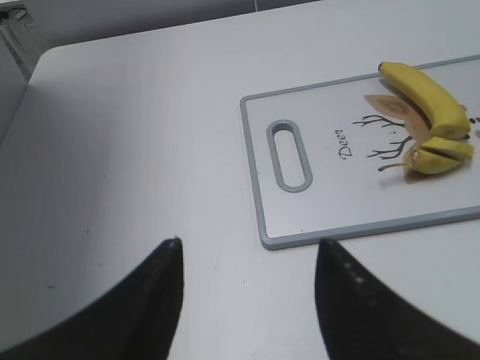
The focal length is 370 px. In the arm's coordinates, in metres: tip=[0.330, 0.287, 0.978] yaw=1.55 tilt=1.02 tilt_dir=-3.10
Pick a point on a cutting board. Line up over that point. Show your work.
Cutting board: at (346, 124)
Going straight down, the gripper lands: below the picture
Error right in the picture ~ 0.101 m
Error up in the picture ~ 0.261 m
Picture right, in the arm's axes = (cos(yaw), sin(yaw)) = (cos(1.55), sin(1.55)) = (0.021, 1.000)
Picture up, in the arm's axes = (-sin(yaw), cos(yaw)) = (-1.000, 0.021)
Move = error right * picture right + error up * picture up = 0.101 * (0.021, 1.000) + 0.261 * (-1.000, 0.021) = (-0.259, 0.106) m
New position = tip + move = (0.330, 0.287) + (-0.259, 0.106) = (0.071, 0.393) m
Distance to move = sqrt((-0.259)**2 + 0.106**2) = 0.280 m
Lined up already (within 0.02 m)? 0.280 >= 0.02, so no
